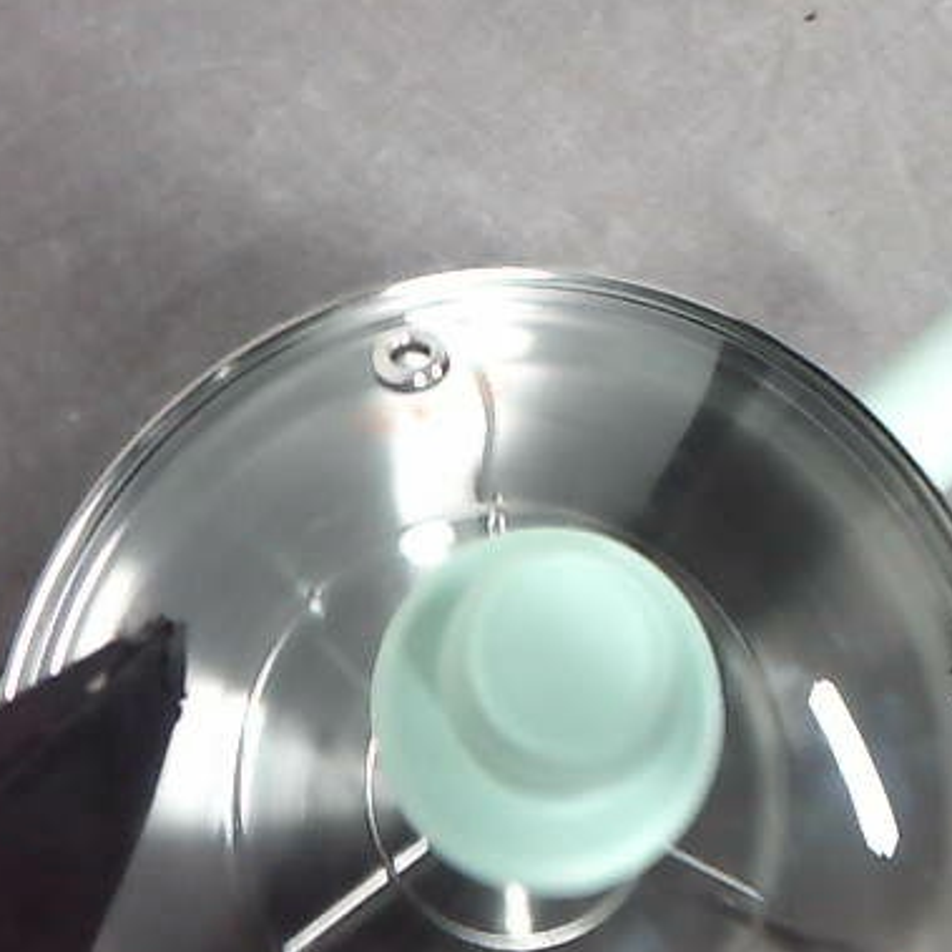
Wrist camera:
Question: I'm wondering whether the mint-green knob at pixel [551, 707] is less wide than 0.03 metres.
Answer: no

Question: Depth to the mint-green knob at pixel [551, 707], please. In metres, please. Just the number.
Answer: 0.139

